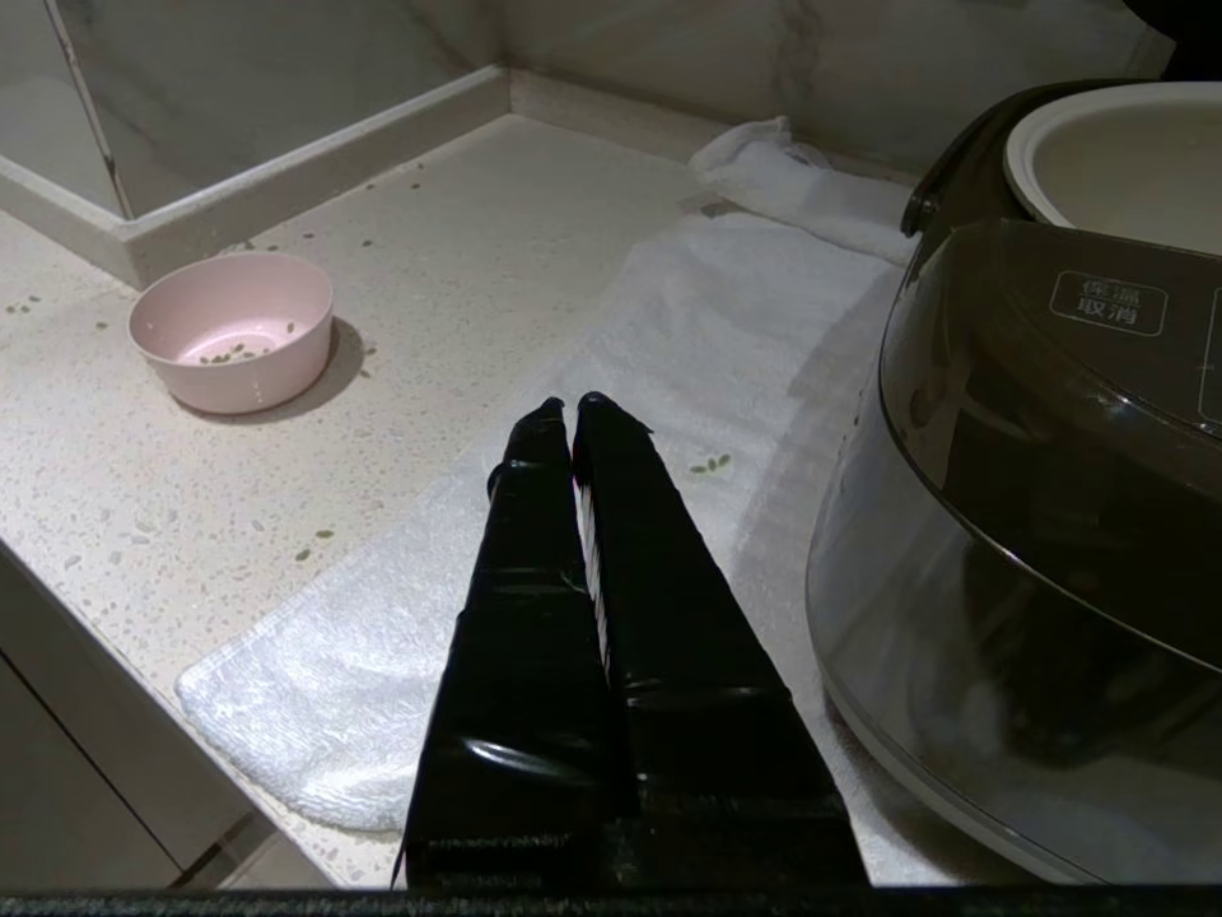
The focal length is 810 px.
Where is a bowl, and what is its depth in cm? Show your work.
Pixel: (232, 316)
Endpoints: (130, 333), (330, 333)
Apparent size = 330 - 130 = 200 px
Real size ~ 12.0 cm
Distance from the camera = focal length * real size / apparent size = 810 * 12.0 / 200 = 48.6 cm
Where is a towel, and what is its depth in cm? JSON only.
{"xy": [730, 348], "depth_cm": 50.2}
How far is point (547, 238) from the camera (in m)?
0.62
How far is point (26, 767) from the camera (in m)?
0.73
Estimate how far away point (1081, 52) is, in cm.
50.9
